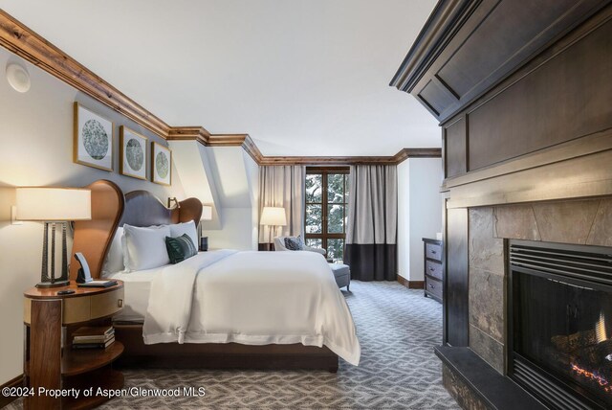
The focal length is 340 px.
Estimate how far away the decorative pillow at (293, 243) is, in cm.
559.0
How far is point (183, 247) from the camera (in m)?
3.416
